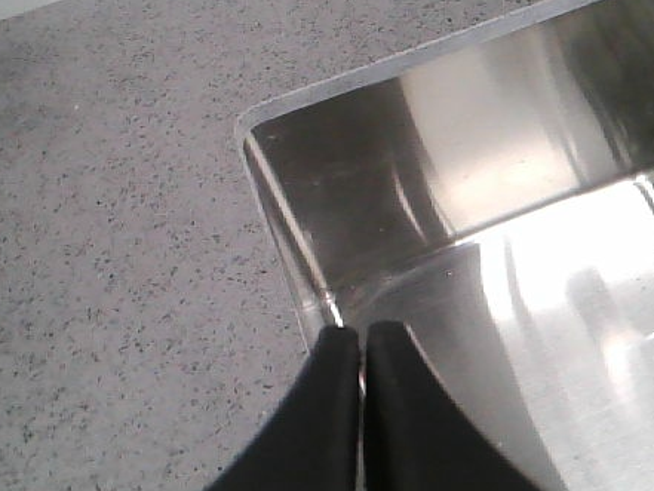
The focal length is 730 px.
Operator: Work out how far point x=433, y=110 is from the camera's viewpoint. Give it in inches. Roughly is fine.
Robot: 19 inches
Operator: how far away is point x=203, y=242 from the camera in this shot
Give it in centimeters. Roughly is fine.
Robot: 39 centimeters
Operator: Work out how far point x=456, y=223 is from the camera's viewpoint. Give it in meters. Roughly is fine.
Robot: 0.58 meters
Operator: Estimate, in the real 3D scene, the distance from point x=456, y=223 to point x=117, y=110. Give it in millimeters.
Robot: 269 millimeters
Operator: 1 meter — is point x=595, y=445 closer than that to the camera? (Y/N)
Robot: Y
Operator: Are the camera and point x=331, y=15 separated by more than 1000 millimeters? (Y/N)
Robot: N
